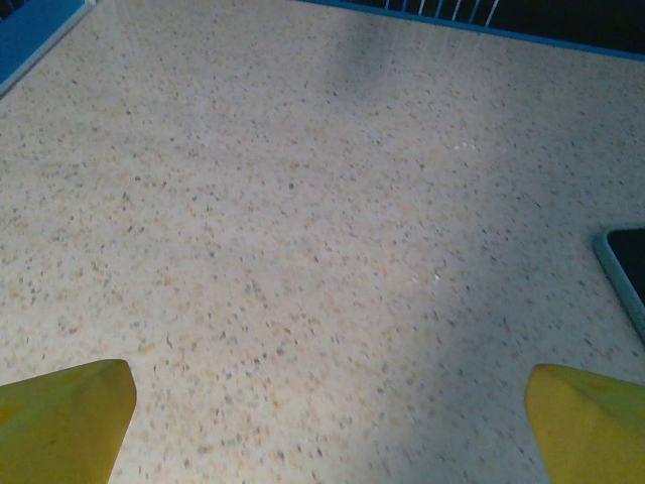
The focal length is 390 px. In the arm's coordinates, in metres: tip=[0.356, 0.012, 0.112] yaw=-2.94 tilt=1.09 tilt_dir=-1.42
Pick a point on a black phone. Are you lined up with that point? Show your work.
Black phone: at (619, 247)
Going straight down, the gripper lands at: (302, 447)
Offset right in the picture ≈ 0.190 m
Offset up in the picture ≈ 0.113 m
Picture right, in the arm's axes = (cos(yaw), sin(yaw)) = (cos(-2.94), sin(-2.94)) = (-0.980, -0.200)
Picture up, in the arm's axes = (-sin(yaw), cos(yaw)) = (0.200, -0.980)
Move = offset right · picture right + offset up · picture up = 0.190 · (-0.980, -0.200) + 0.113 · (0.200, -0.980) = (-0.164, -0.149) m
Goal = tip + move = (0.356, 0.012) + (-0.164, -0.149) = (0.192, -0.137) m
Distance to move = √((-0.164)² + (-0.149)²) = 0.222 m
Lined up (within 0.02 m)? 0.222 ≥ 0.02, so no
